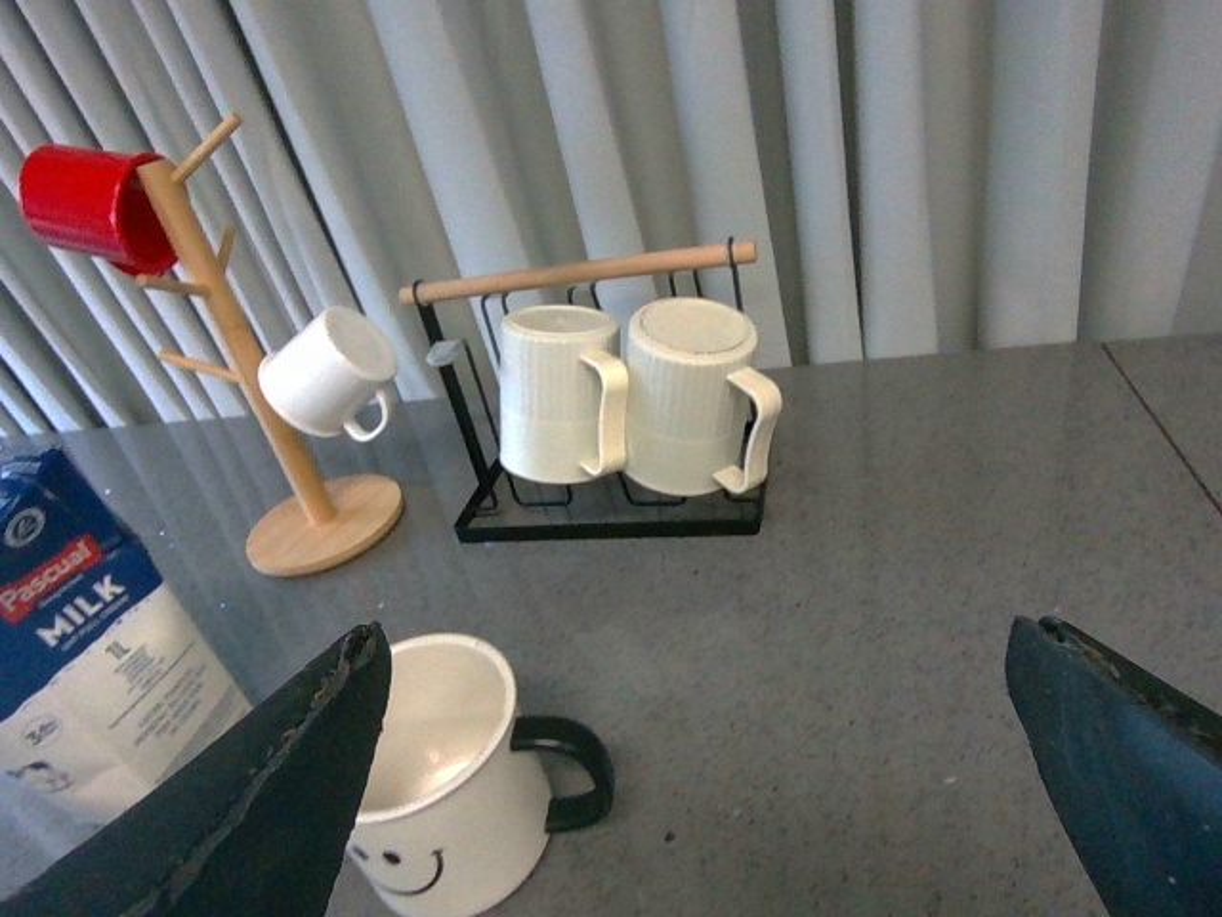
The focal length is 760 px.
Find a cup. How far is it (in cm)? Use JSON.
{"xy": [694, 392], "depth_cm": 42.3}
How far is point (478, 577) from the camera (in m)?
0.526
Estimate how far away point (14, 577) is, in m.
0.338
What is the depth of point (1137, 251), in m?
0.596
